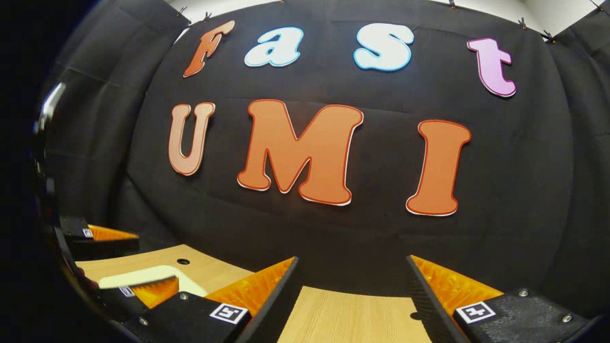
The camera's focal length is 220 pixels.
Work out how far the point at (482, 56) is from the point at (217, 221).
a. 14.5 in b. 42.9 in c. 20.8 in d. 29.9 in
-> b
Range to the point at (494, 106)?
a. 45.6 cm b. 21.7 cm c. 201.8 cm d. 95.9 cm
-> a
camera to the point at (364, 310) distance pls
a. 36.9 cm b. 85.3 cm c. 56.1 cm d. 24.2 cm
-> c
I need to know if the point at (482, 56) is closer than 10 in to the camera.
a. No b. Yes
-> a
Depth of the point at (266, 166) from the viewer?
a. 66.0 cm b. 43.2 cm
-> a
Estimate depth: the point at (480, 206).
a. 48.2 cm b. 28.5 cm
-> a
